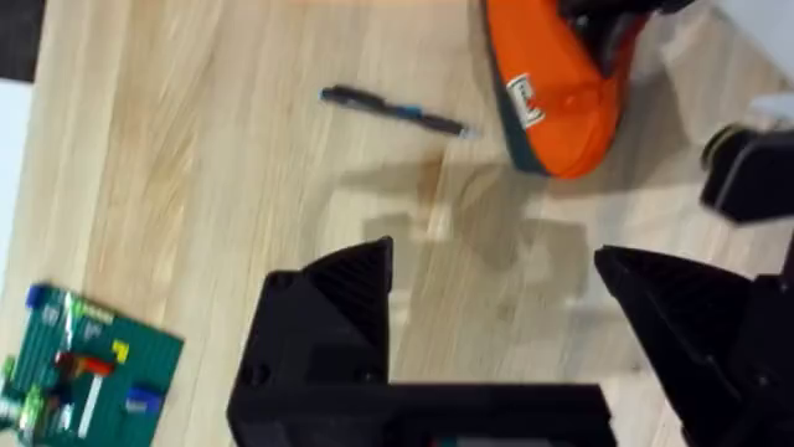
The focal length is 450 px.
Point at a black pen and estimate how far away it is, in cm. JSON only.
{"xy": [391, 109], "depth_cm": 39.4}
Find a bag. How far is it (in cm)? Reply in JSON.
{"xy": [558, 87], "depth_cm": 31.2}
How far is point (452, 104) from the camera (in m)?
0.393
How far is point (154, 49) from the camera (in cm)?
42.5
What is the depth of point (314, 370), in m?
0.127
